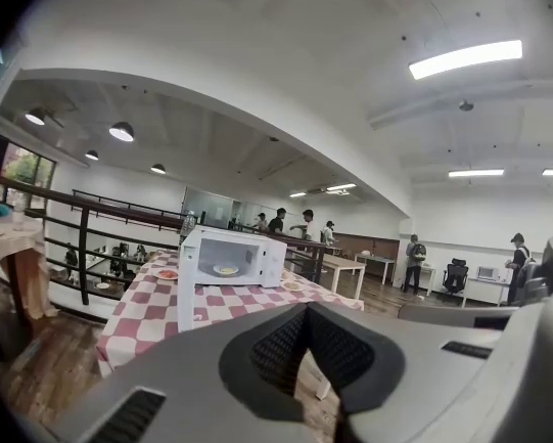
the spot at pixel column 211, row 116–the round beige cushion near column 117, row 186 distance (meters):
no round beige cushion in view
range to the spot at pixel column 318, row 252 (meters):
2.02
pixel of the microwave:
column 231, row 257
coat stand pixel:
not in the image
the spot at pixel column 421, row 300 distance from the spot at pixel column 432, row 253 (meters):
1.47
